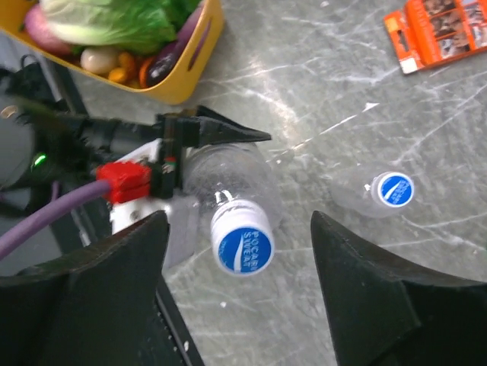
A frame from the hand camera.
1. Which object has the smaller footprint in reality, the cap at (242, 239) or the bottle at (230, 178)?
cap
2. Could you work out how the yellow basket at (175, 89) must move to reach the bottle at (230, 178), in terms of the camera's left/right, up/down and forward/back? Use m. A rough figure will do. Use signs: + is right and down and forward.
[0.09, 0.13, -0.24]
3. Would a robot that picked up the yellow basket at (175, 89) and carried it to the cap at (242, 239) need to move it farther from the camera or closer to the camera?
closer
